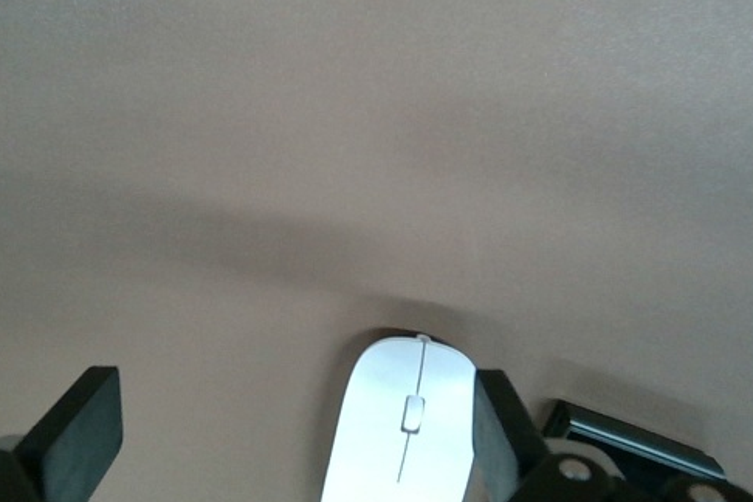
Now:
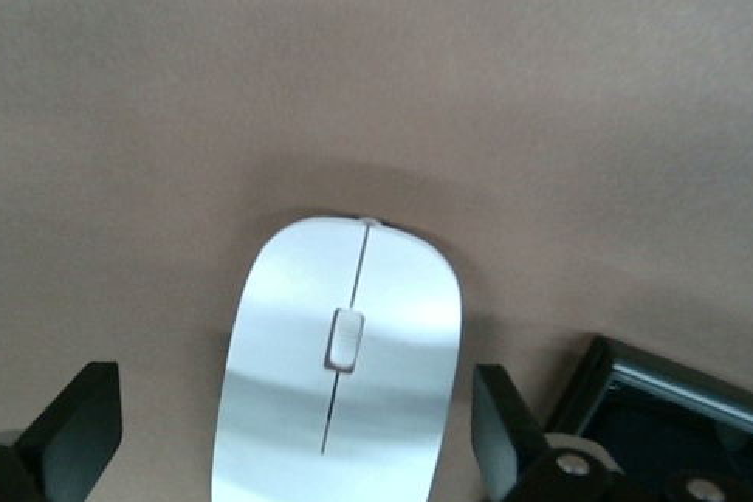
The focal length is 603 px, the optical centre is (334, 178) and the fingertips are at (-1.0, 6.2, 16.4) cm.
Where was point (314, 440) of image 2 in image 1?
[392, 474]
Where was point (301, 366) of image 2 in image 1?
[385, 431]
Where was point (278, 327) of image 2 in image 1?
[370, 408]
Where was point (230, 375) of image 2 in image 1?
[338, 438]
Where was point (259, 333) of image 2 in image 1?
[358, 413]
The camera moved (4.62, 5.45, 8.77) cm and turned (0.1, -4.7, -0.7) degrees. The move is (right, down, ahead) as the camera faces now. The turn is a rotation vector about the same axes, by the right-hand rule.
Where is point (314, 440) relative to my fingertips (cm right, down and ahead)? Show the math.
In image 1: (392, 474)
Lens distortion: small
With the camera's turn undone = (392, 474) rotated by (-0.1, 4.7, 0.7) degrees = (439, 480)
Disparity in x = 439 - 314 = 125 px
Pixels from centre = 439 - 334 = 105 px
Depth = (focal length * move right - pixels from centre * move ahead) / disparity = (603 * 4.62 - 105 * 8.77) / 125 = (2785.86 - 920.85) / 125 = 1865.01 / 125 = 14.9 cm
Right of the camera = (x - centre x) * depth / focal length = (314 - 334) * 14.9 / 603 = -0.5 cm
Down from the camera = (y - centre y) * depth / focal length = (440 - 178) * 14.9 / 603 = 6.5 cm
Offset = (right, down, depth) - fingertips = (-0.5, 6.5, 14.9) - (-1.0, 6.2, 16.4) = (0.5, 0.3, -1.5) cm
Between the fingers? yes
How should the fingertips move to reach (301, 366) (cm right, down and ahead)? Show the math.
In image 1: (385, 431)
Lens distortion: small
With the camera's turn undone = (385, 431) rotated by (-0.1, 4.7, 0.7) degrees = (432, 436)
Disparity in x = 432 - 301 = 131 px
Pixels from centre = 432 - 334 = 98 px
Depth = (focal length * move right - pixels from centre * move ahead) / disparity = (603 * 4.62 - 98 * 8.77) / 131 = (2785.86 - 859.46) / 131 = 1926.4 / 131 = 14.7 cm
Right of the camera = (x - centre x) * depth / focal length = (301 - 334) * 14.7 / 603 = -0.8 cm
Down from the camera = (y - centre y) * depth / focal length = (366 - 178) * 14.7 / 603 = 4.6 cm
Offset = (right, down, depth) - fingertips = (-0.8, 4.6, 14.7) - (-1.0, 6.2, 16.4) = (0.2, -1.6, -1.7) cm
Between the fingers? maybe
